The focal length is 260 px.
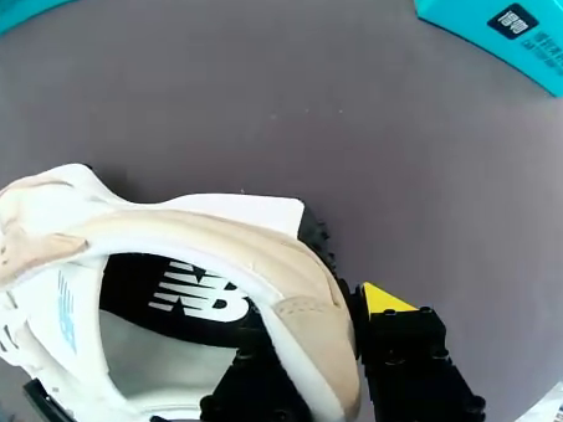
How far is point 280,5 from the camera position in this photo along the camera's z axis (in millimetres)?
192

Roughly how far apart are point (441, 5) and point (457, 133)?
5.94 inches

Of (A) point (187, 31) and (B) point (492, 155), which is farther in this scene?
(B) point (492, 155)

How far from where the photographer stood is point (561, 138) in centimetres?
23.9

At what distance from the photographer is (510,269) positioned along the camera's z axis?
8.43 inches

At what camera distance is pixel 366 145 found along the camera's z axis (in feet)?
0.648

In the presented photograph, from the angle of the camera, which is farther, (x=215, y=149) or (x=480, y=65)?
(x=480, y=65)

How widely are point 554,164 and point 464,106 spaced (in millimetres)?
233

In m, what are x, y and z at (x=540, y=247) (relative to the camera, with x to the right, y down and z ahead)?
(0.341, 0.062, 0.222)

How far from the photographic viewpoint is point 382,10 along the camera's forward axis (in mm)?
203

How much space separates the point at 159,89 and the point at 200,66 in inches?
1.52

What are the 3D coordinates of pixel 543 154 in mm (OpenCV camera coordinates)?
(373, -76, 228)

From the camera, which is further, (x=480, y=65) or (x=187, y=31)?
(x=480, y=65)

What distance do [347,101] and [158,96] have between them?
0.157 meters

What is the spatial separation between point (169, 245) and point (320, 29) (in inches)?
8.74

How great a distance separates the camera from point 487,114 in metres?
0.215

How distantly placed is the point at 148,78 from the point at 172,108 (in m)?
0.040

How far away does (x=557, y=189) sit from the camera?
0.231 meters

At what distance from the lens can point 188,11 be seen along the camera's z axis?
7.20 inches

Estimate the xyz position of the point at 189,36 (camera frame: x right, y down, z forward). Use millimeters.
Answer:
(-91, -146, 183)

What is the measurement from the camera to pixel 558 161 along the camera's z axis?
234mm
